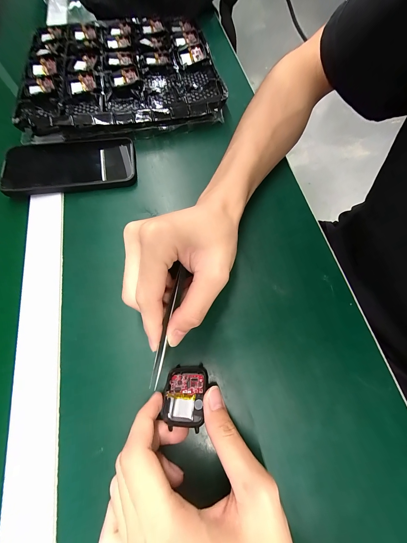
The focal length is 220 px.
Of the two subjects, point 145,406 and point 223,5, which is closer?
point 145,406

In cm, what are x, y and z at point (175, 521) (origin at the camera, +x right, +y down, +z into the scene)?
(-1.5, 13.2, 10.9)

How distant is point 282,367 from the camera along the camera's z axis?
0.194 m

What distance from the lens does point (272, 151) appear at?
253mm

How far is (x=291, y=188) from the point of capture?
0.890 ft

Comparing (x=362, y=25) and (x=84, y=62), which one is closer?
(x=362, y=25)

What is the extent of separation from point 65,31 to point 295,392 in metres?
0.633

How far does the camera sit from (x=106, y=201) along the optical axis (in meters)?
0.276

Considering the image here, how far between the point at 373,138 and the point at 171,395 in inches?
66.48

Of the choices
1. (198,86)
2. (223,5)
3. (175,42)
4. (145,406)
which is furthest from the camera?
(223,5)

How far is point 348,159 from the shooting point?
130.0 centimetres

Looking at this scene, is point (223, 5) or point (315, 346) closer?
point (315, 346)

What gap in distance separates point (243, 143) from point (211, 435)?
0.274 m

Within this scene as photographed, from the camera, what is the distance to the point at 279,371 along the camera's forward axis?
192 millimetres

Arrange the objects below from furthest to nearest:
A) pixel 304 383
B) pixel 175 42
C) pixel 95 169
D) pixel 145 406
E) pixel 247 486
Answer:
1. pixel 175 42
2. pixel 95 169
3. pixel 304 383
4. pixel 145 406
5. pixel 247 486

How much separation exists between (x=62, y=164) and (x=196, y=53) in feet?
0.888

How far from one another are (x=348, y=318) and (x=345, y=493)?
0.459 ft

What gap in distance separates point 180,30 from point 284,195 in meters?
0.362

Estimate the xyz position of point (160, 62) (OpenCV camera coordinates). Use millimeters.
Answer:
(-68, -324, 351)

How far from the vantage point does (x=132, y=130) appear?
30.6 centimetres

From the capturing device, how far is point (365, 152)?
1295mm

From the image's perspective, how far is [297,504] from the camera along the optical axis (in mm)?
155

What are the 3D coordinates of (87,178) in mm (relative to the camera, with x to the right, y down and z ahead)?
(-144, -114, 274)
